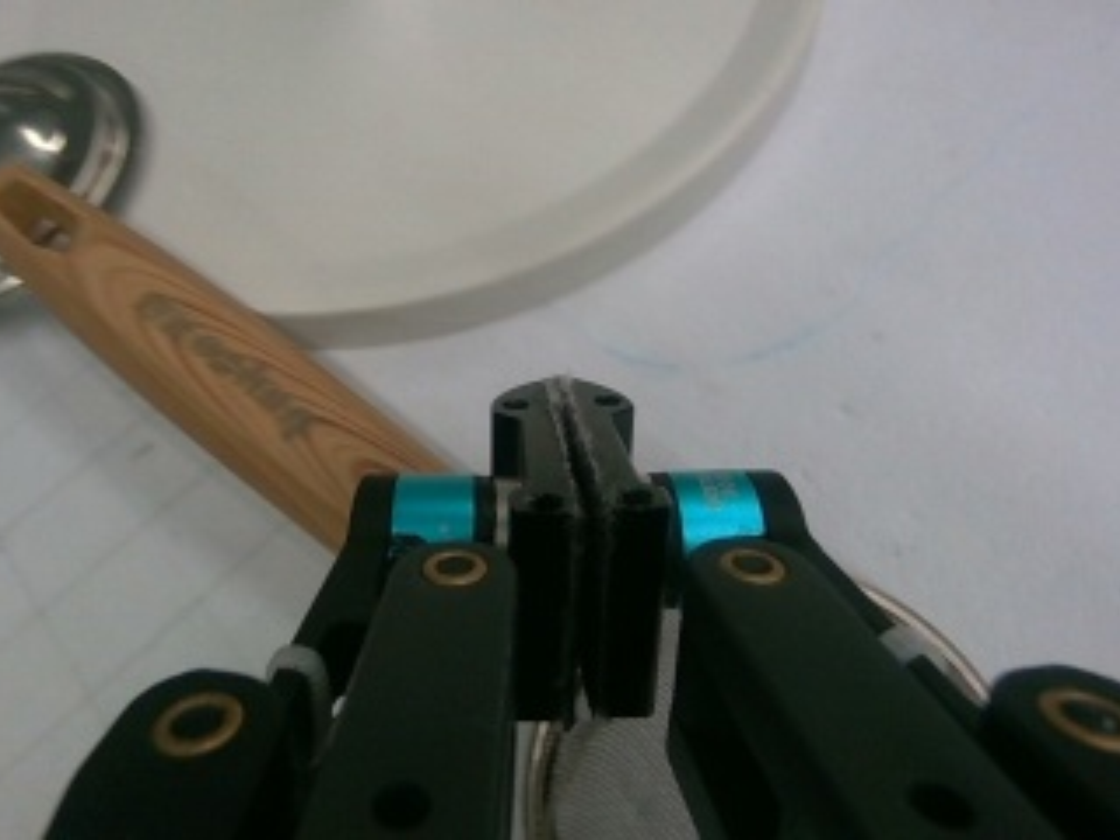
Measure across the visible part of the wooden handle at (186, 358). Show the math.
Real size ≈ 2.1 cm
Edges: (152, 402), (233, 300)
Size in pixels = √((233 - 152)² + (402 - 300)²) = 130 px
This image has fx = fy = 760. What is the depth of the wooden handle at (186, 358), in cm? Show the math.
Distance from the camera = focal length × real size / size in pixels = 760 × 2.1 / 130 = 12.3 cm
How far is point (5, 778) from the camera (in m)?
0.126
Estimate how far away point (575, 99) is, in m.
0.154
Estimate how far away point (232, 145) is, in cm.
16.3
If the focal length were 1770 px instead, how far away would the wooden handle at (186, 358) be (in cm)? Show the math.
Distance from the camera = focal length × real size / size in pixels = 1770 × 2.1 / 130 = 28.6 cm
